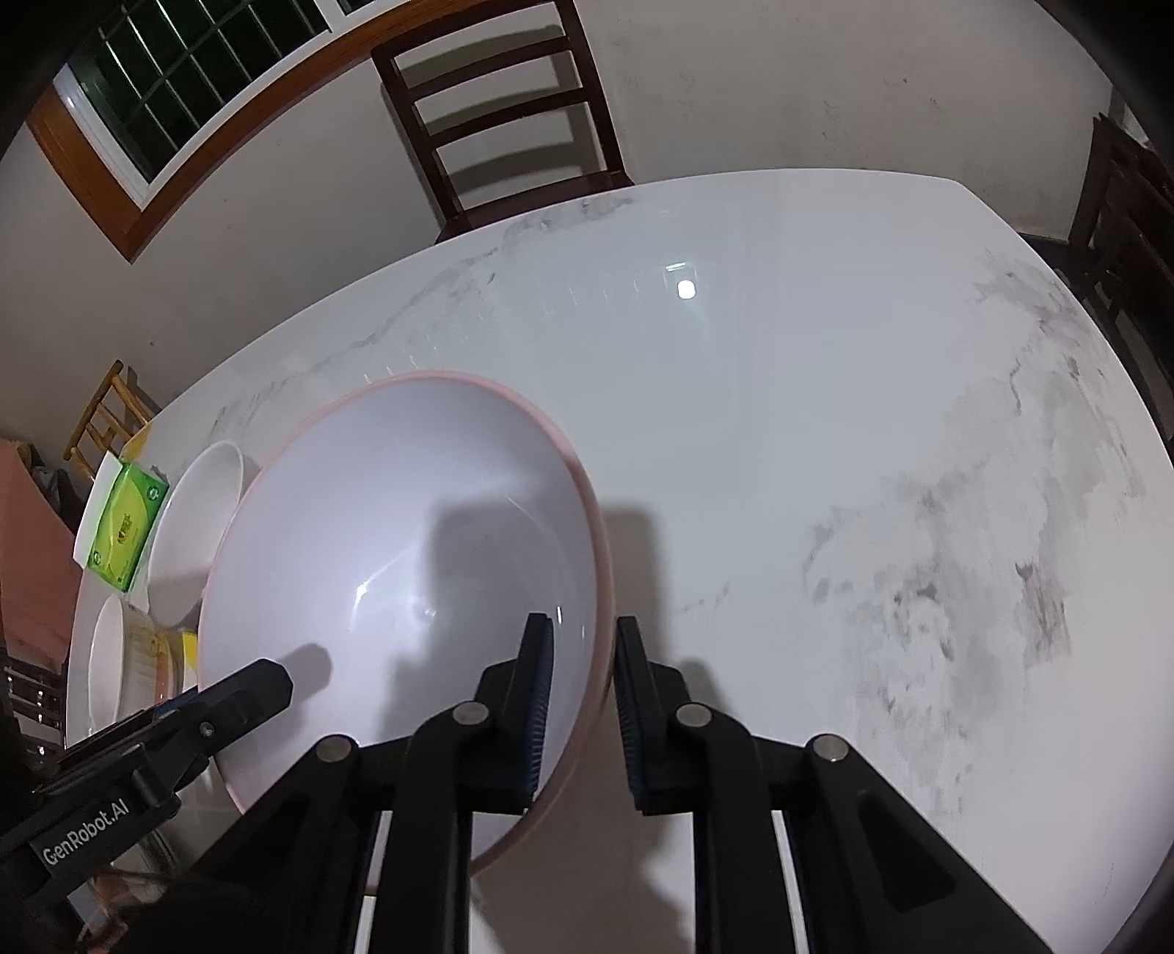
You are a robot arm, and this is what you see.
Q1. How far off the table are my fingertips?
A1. The drop is 1.5 inches.

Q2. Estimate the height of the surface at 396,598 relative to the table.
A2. It's 0.8 inches up.

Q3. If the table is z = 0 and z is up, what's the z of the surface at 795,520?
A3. It's 0.0 inches up.

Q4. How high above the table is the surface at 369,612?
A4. Its height is 0.9 inches.

